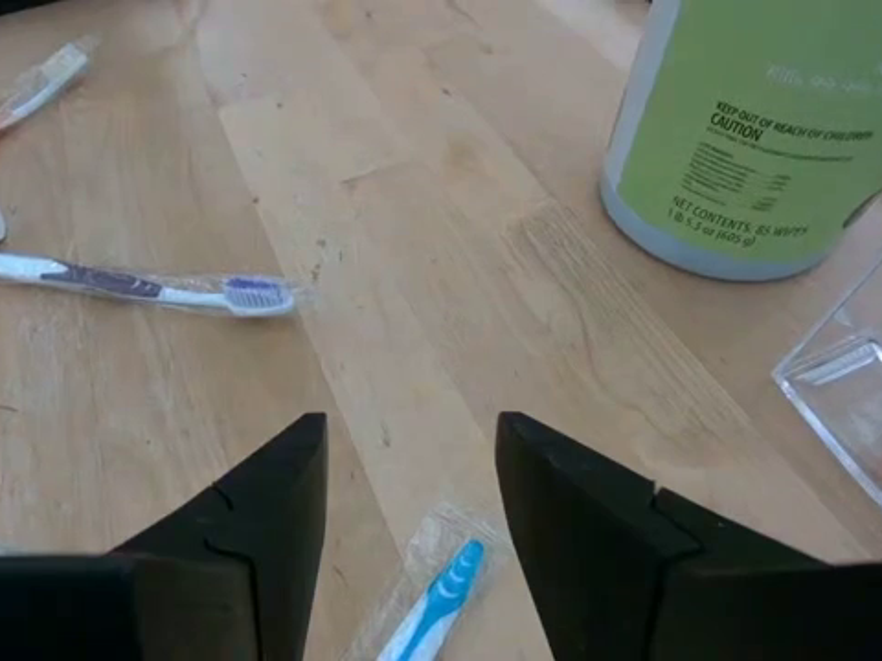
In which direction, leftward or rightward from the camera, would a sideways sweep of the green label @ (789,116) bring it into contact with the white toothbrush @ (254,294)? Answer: Leftward.
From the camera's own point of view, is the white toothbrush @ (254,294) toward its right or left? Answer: Left.
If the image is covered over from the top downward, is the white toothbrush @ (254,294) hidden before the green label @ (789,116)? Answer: No.
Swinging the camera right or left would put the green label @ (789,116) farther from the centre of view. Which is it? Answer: Left.
